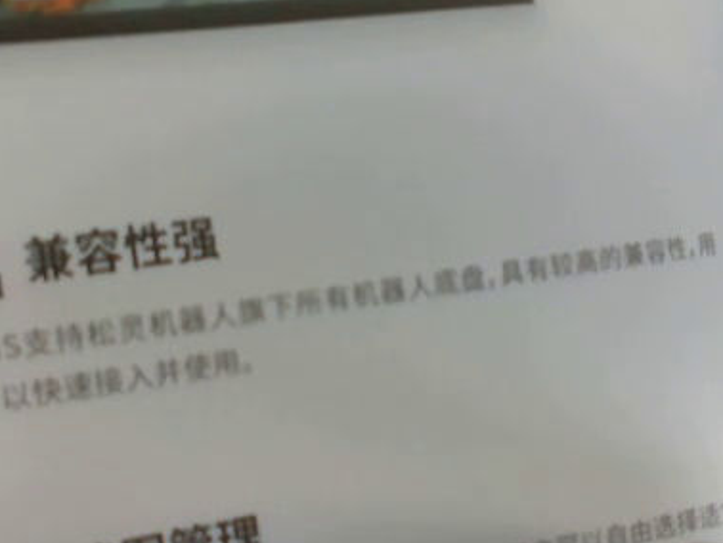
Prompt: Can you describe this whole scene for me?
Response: This is a slightly blurry close-up of a pale page printed with dark Chinese text. A bold heading sits above smaller lines of text, with part of another heading at the bottom. The dark lower edge of a picture shows at the top left.

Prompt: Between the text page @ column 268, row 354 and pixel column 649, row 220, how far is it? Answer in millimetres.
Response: 44

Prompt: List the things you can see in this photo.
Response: A printed page, Chinese text, part of a picture

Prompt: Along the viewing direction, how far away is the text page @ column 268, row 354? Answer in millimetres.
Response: 107

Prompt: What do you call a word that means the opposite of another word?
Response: An antonym

